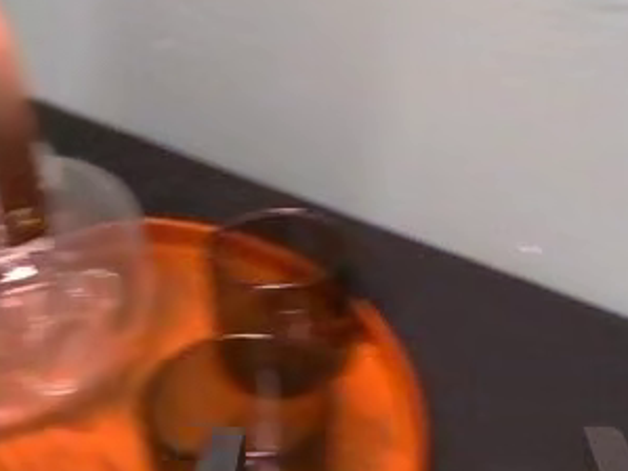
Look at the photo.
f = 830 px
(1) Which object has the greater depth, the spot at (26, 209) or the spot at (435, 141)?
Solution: spot at (435, 141)
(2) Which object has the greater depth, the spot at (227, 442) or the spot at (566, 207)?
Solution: spot at (566, 207)
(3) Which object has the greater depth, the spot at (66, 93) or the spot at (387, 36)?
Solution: spot at (66, 93)
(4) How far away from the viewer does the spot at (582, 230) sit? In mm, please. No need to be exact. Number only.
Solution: 437
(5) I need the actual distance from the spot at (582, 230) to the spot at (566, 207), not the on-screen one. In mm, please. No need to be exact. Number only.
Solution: 15
